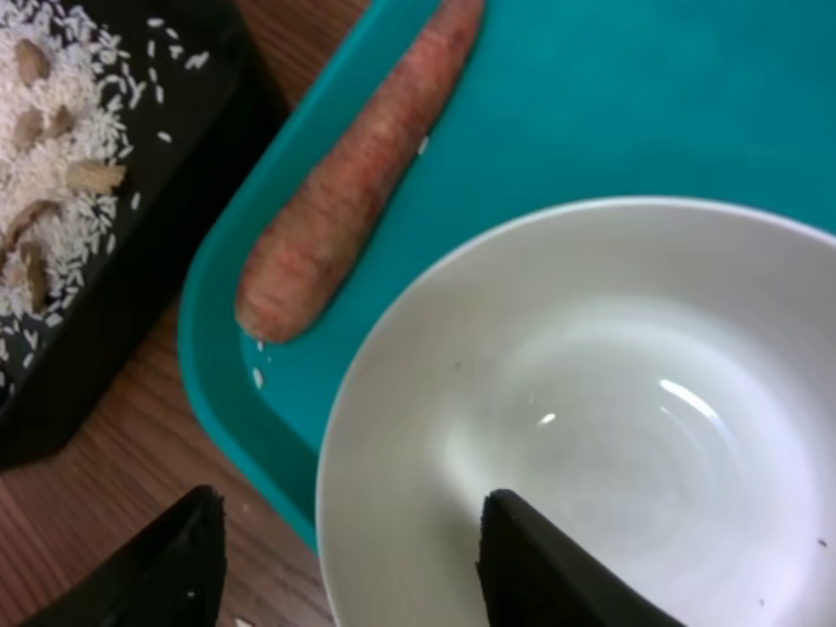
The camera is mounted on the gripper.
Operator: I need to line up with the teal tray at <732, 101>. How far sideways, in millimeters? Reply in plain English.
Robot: The side offset from the fingertips to the teal tray at <732, 101> works out to 98 mm to the right.
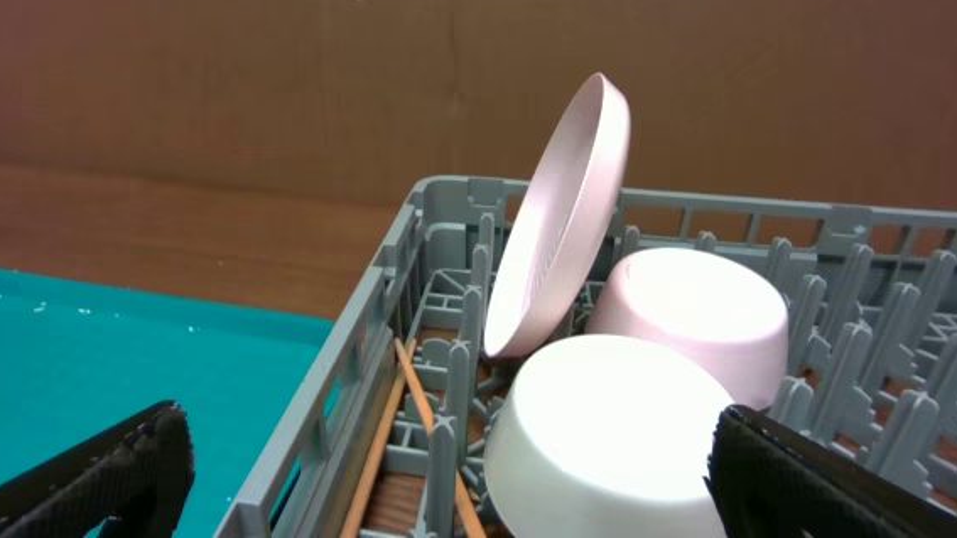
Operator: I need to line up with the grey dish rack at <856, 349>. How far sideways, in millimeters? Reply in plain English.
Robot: The side offset from the fingertips to the grey dish rack at <856, 349> works out to 217 mm to the right.
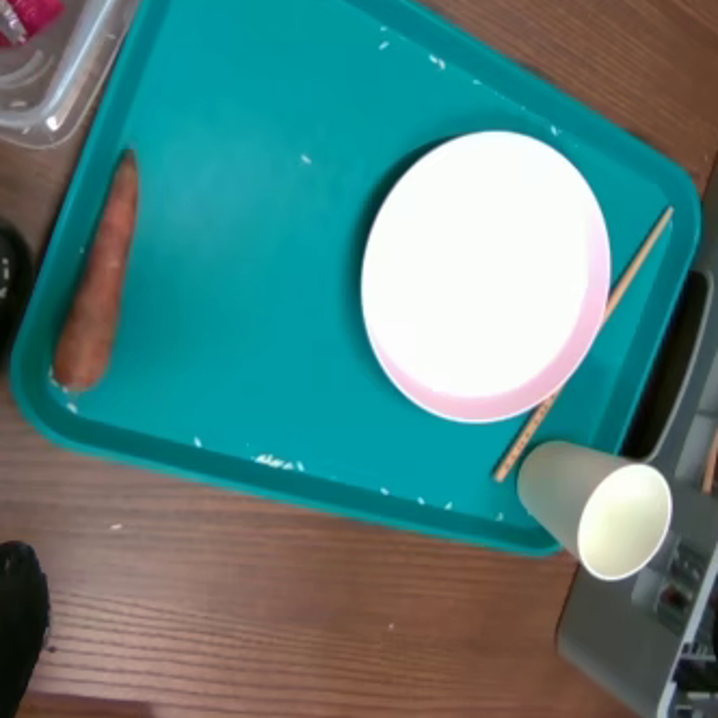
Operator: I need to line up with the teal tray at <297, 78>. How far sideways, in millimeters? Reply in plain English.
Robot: The side offset from the fingertips to the teal tray at <297, 78> works out to 49 mm to the left.
